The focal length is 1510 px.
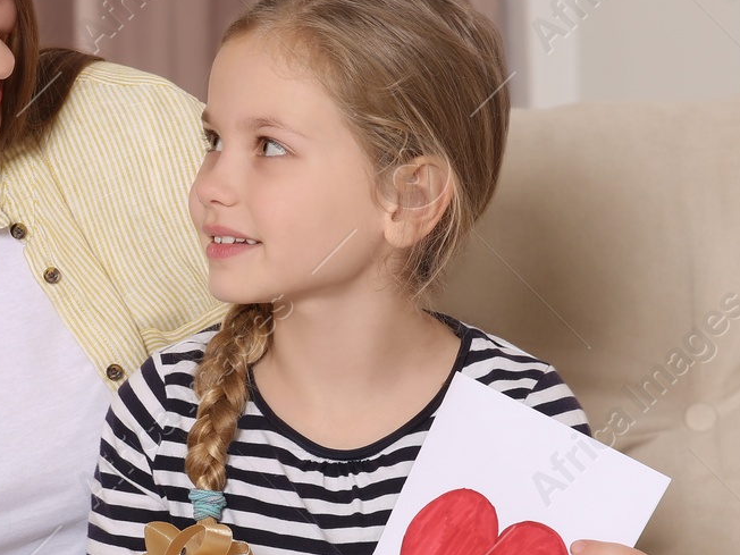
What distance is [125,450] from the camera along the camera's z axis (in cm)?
111

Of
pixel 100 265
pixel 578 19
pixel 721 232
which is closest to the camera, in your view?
pixel 100 265

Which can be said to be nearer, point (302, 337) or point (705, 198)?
point (302, 337)

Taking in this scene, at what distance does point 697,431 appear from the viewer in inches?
55.7

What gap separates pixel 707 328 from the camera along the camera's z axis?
1.43 metres

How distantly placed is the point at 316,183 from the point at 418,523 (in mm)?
247

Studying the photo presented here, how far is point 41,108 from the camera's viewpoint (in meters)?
1.26

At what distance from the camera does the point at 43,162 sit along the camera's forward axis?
4.09 ft

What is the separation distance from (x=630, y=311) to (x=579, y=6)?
194 cm

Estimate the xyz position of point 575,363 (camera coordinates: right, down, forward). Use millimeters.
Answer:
(190, 81, 1431)

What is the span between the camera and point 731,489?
1376 mm

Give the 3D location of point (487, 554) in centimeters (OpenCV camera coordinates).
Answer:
(8, 18, 98)

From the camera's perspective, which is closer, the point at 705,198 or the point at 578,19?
the point at 705,198

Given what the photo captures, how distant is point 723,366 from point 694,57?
6.06 ft

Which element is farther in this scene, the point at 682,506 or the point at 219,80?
the point at 682,506

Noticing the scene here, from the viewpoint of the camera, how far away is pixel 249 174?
1067 millimetres

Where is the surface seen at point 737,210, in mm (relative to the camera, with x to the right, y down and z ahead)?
(333, -59, 1443)

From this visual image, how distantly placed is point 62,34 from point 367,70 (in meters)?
1.84

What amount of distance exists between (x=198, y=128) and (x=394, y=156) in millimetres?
231

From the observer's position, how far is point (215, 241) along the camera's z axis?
1.09 metres

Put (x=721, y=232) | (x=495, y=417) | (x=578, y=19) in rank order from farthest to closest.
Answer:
(x=578, y=19)
(x=721, y=232)
(x=495, y=417)

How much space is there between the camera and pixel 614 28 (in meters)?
3.27

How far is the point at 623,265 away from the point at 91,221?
0.50 metres
